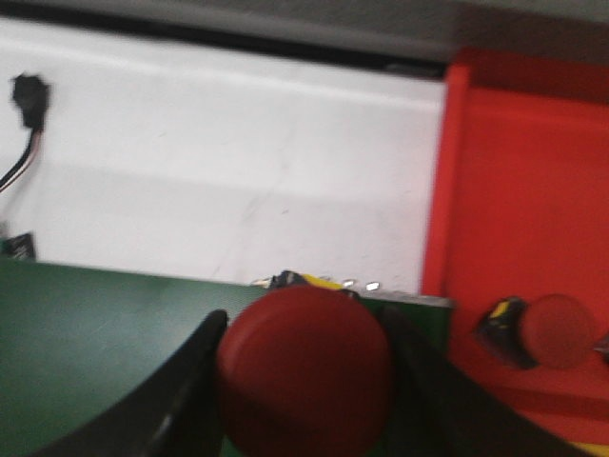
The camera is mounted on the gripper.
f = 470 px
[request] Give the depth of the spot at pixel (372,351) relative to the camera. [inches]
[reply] Somewhere near 3.5 in.
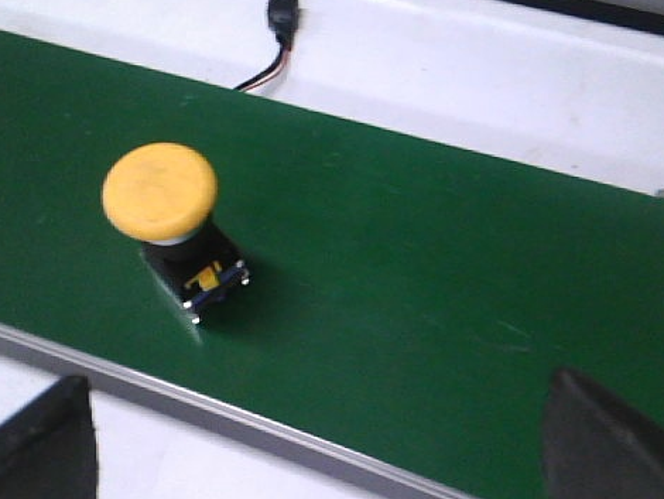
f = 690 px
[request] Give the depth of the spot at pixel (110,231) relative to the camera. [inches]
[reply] Somewhere near 12.2 in.
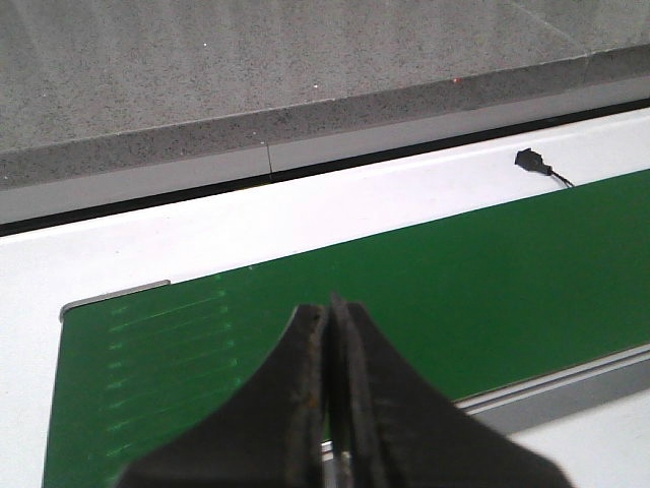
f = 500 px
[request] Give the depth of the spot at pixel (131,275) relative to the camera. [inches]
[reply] Somewhere near 18.8 in.
